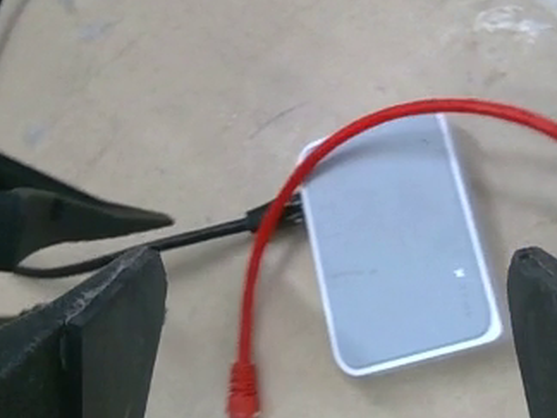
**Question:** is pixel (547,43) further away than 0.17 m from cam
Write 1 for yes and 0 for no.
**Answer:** 1

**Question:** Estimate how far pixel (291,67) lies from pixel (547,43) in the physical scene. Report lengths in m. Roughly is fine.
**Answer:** Approximately 0.13 m.

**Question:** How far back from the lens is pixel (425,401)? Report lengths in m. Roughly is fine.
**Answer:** Approximately 0.31 m.

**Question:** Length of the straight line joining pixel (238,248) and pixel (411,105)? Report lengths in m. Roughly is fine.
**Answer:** Approximately 0.11 m.

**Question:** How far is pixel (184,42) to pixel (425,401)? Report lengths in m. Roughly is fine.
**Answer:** Approximately 0.23 m.

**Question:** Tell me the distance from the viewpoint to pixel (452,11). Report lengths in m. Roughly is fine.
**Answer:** Approximately 0.34 m.

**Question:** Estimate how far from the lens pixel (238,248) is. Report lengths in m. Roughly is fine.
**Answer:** Approximately 0.37 m.

